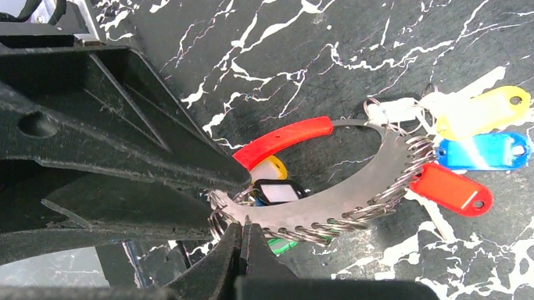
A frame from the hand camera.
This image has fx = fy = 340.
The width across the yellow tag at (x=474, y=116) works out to 2.2cm.
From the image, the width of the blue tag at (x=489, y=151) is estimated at 2.1cm.
